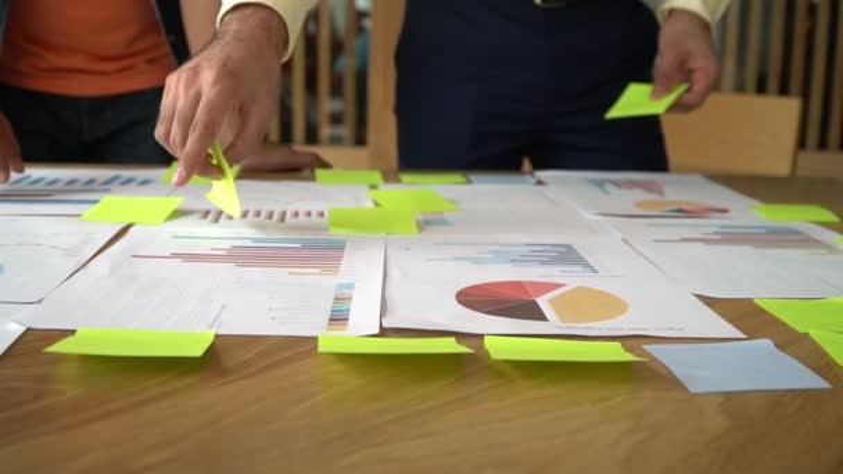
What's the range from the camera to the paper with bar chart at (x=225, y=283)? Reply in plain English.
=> It's 67.7 centimeters away.
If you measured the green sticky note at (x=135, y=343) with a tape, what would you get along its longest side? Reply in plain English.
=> around 7.8 centimeters
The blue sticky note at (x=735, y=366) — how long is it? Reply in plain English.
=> I'd guess 8.9 centimeters.
